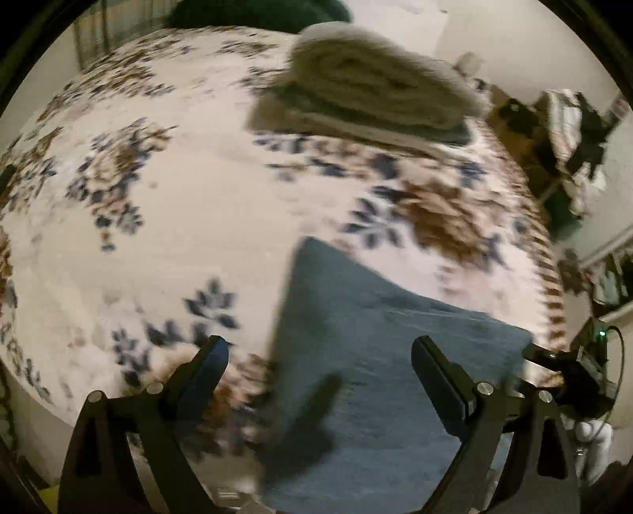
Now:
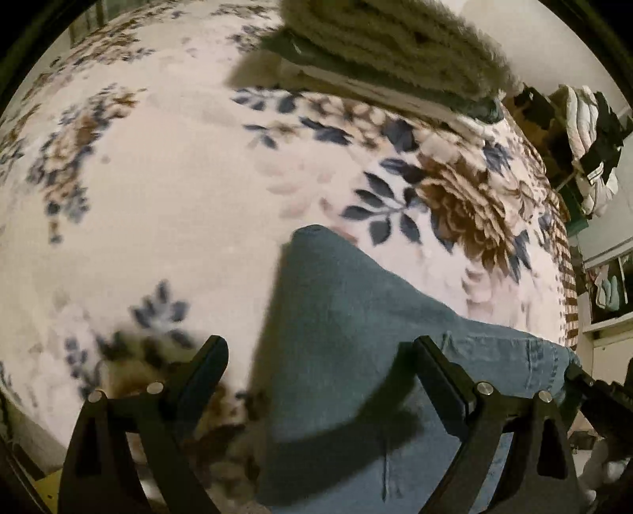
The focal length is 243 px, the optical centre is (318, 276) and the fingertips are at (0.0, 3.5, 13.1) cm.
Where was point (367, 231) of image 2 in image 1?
[361, 241]
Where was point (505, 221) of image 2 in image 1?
[477, 227]
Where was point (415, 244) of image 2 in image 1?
[399, 248]
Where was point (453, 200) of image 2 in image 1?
[428, 214]
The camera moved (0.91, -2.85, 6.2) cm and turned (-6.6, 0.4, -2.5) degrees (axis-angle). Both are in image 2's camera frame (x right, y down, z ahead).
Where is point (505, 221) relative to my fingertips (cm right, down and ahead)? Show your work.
Same point in image 1: (477, 227)
Lens distortion: too large to triangulate
Estimated depth ≈ 21.4 cm
Right of the camera ≈ 21.8 cm
Down from the camera ≈ -6.5 cm
From the fingertips = (right, down, depth) − fingertips = (21.8, -6.5, 21.4) − (0.0, 3.5, 13.1) = (21.8, -10.0, 8.3) cm
Is that point where the fingertips would close? no
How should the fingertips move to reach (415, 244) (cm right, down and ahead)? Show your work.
Same point in image 1: (399, 248)
Lens distortion: small
Corrected for the turn = (399, 248) rotated by (6.6, -0.4, 2.5) degrees = (400, 223)
Shift in y = 223 − 244 = -21 px
Pixels from centre = 223 − 276 = -53 px
Depth = (focal length × move down − pixels from centre × move ahead) / shift = (243 × (-2.85) − (-53) × 6.2) / (-21) = (-692.55 − (-328.6)) / (-21) = -363.95 / (-21) = 17.3 cm
Right of the camera ≈ 7.4 cm
Down from the camera ≈ -2.5 cm
From the fingertips = (right, down, depth) − fingertips = (7.4, -2.5, 17.3) − (0.0, 3.5, 13.1) = (7.4, -6.0, 4.2) cm
Is that point where the fingertips would close? no
